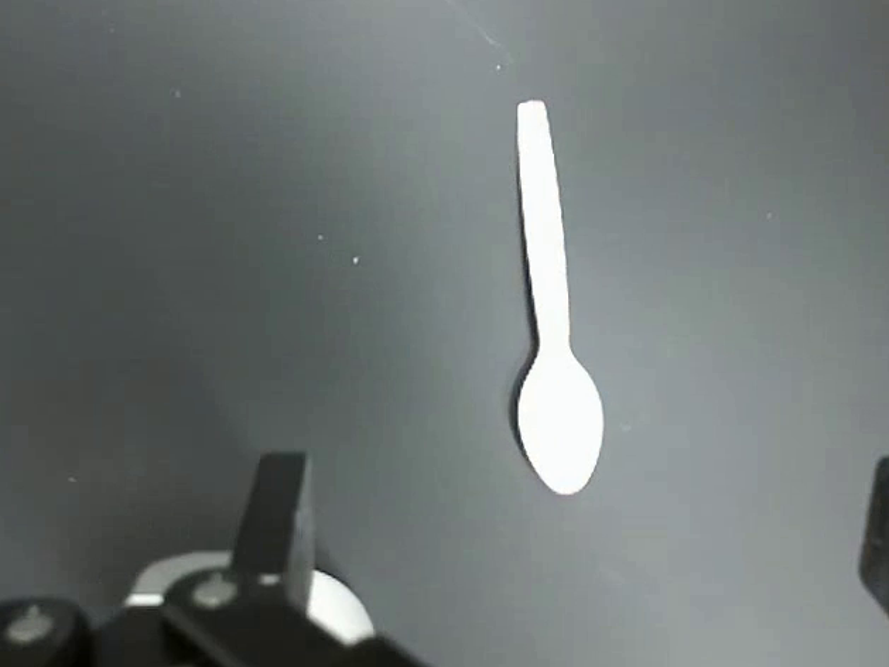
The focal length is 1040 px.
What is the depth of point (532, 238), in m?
0.385
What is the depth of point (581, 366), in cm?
40.0
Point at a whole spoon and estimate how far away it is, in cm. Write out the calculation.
Pixel: (549, 313)
Edges: (532, 100), (565, 494)
Size in the image = √((565 − 532)² + (494 − 100)²) = 395 px
Real size ≈ 15.0 cm
Distance from the camera = focal length × real size ÷ size in the image = 1040 × 15.0 ÷ 395 = 39.5 cm
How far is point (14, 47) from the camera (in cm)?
36.3
